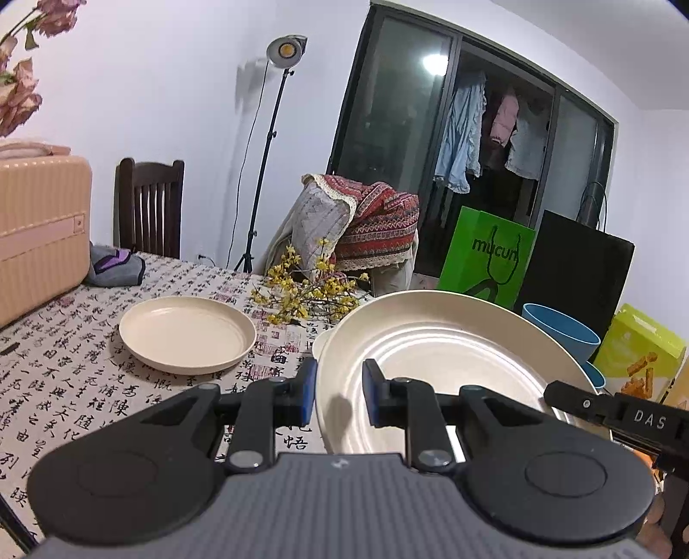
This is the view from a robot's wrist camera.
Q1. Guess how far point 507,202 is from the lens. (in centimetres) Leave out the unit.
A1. 303.1

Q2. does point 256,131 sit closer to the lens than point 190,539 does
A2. no

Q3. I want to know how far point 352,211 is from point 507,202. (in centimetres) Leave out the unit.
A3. 268.8

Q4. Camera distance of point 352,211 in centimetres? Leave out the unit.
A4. 106.8

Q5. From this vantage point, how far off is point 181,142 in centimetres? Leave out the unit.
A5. 110.2

